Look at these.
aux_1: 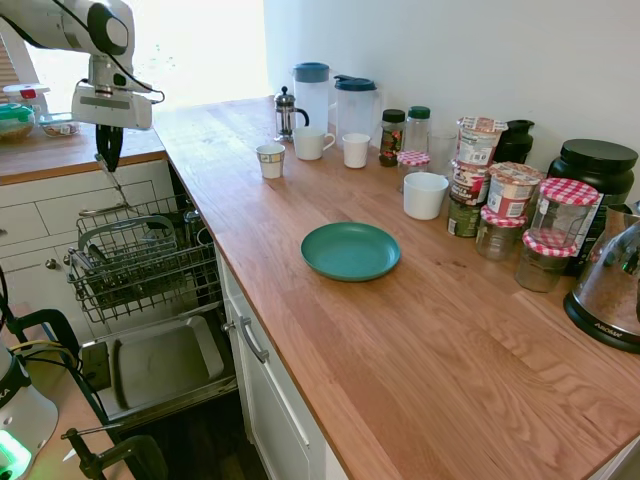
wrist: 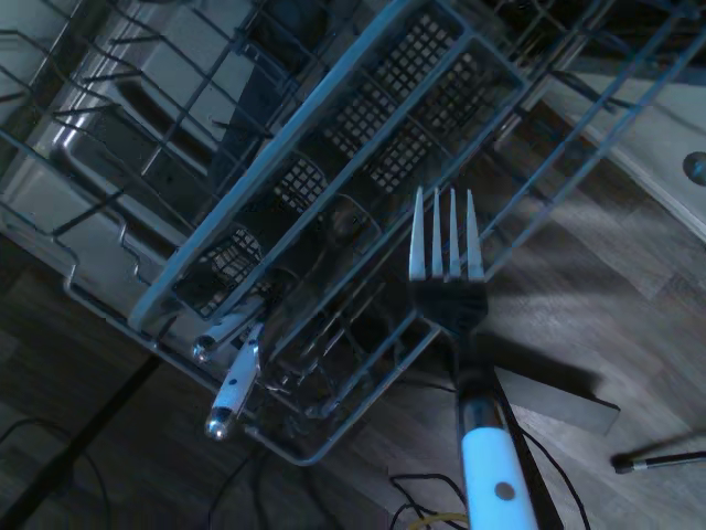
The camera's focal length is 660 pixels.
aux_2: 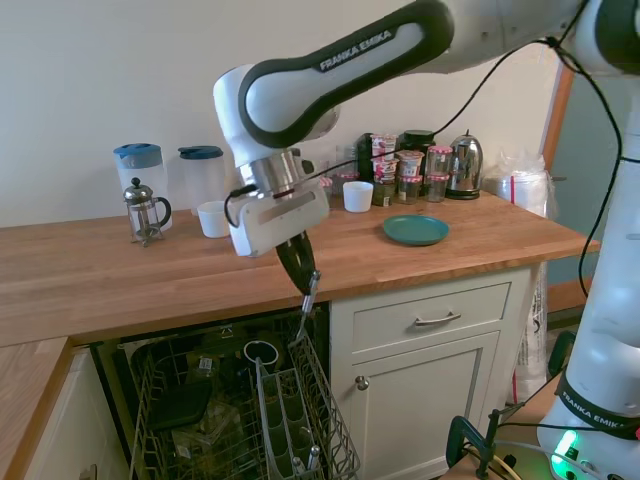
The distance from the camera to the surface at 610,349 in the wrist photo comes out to 1.32 metres.
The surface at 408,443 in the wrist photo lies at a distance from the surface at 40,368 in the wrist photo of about 0.77 metres.
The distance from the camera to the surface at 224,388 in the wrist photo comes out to 0.37 metres.
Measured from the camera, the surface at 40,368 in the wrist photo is 1.34 metres away.
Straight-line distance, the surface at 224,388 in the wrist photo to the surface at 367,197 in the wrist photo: 0.15 metres.
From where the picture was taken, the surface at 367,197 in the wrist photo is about 0.42 metres away.
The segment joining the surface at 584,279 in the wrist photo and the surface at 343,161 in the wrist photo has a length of 0.95 metres.
